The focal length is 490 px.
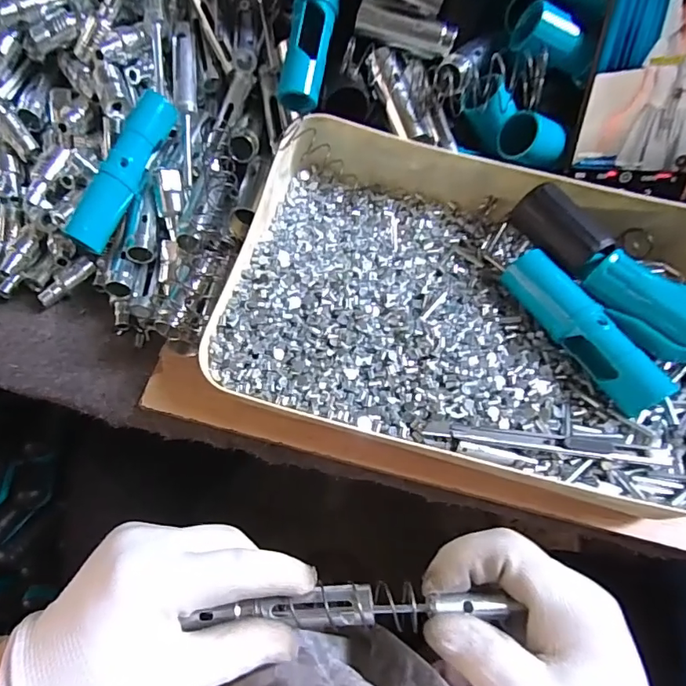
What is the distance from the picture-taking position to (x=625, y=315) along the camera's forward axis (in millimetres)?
337

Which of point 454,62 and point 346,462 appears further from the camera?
point 454,62

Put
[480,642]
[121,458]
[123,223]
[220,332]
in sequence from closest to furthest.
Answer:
1. [480,642]
2. [220,332]
3. [123,223]
4. [121,458]

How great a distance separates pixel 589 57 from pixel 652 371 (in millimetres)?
217

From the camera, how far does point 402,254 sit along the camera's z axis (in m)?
0.390

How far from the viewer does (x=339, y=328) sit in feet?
1.084

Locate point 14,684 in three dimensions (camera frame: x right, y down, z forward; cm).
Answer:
(-14.3, 14.9, 18.0)

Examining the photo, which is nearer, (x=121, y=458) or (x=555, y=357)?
(x=555, y=357)

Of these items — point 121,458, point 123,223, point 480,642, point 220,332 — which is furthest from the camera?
point 121,458

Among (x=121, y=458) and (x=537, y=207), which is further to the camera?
(x=121, y=458)

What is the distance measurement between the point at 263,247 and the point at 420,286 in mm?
116

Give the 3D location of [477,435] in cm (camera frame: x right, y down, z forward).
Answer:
(7.8, 5.7, 30.5)

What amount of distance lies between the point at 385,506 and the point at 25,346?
69.7 centimetres

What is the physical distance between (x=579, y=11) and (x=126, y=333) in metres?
0.384

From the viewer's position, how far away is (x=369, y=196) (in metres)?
0.412

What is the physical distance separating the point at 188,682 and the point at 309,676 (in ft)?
0.759

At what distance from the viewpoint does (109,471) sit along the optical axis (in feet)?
1.790

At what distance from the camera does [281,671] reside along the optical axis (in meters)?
0.374

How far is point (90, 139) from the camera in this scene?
0.392m

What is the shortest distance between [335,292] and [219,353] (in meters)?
0.090

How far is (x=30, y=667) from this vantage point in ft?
0.597

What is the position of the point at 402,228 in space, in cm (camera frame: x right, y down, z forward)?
(4.2, -8.6, 40.3)

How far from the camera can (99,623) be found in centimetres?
17.6
